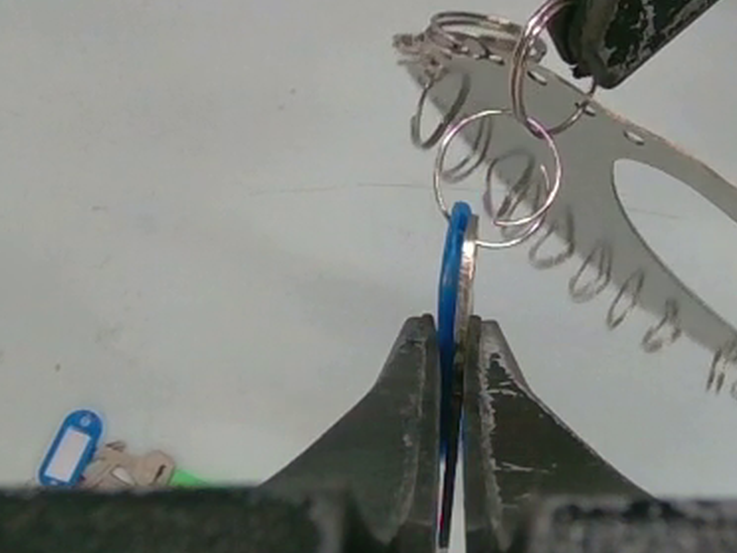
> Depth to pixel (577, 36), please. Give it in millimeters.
131 mm
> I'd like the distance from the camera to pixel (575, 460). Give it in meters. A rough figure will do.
0.09 m
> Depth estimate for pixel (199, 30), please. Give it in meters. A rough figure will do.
0.59 m
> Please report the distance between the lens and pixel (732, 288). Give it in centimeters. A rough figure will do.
41 cm
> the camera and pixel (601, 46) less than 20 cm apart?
yes
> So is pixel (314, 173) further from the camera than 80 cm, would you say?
no
